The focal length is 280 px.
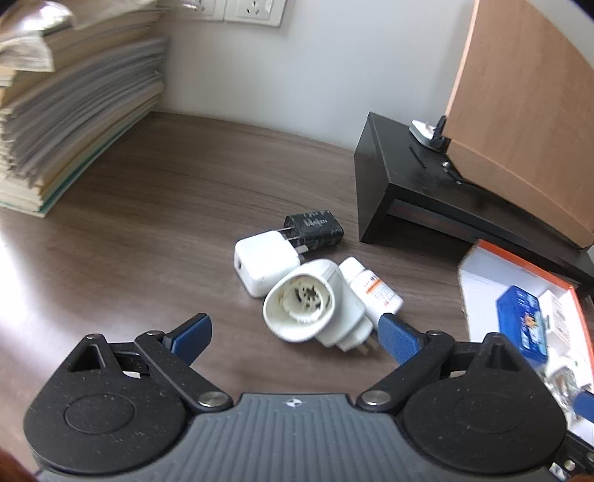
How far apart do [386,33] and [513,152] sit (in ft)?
0.757

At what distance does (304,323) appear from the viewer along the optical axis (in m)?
0.171

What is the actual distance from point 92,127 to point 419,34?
0.443 m

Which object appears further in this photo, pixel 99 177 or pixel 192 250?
pixel 99 177

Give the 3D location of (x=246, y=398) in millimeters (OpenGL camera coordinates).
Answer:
(-12, -35, -60)

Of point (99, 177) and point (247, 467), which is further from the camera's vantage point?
point (99, 177)

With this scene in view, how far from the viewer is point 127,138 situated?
0.320 meters

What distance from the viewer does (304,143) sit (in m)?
0.392

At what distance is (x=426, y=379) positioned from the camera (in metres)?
0.070

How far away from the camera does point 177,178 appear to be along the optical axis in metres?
0.284

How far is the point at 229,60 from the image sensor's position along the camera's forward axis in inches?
13.11

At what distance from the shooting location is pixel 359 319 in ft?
0.568

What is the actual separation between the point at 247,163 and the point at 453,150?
24.2 cm

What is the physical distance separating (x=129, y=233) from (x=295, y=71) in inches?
12.33

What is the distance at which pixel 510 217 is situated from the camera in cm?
25.4

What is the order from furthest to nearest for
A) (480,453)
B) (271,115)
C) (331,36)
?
(271,115), (331,36), (480,453)

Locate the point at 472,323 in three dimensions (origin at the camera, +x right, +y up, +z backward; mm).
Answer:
(181, -73, -235)

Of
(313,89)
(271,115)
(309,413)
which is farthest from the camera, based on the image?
(271,115)

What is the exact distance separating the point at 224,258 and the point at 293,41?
319 millimetres

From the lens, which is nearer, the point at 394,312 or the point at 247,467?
the point at 247,467

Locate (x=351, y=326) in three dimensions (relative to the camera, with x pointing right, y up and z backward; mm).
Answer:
(35, -47, -170)

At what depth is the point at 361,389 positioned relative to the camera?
17.9cm

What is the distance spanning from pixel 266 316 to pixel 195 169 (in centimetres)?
20.8
